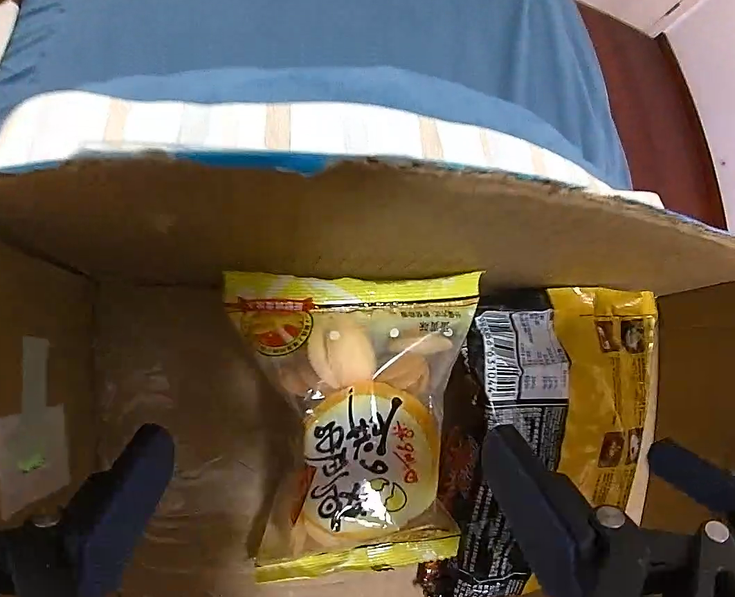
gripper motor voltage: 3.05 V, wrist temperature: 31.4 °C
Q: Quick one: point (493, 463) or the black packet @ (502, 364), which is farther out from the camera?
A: the black packet @ (502, 364)
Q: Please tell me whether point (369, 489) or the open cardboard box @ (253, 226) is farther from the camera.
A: point (369, 489)
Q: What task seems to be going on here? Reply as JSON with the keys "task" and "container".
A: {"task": "picking or placing packaged snacks", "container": "box"}
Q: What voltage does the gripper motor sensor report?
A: 3.05 V
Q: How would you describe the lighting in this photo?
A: Fairly even indoor lighting
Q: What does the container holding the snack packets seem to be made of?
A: It seems to be made of brown cardboard.
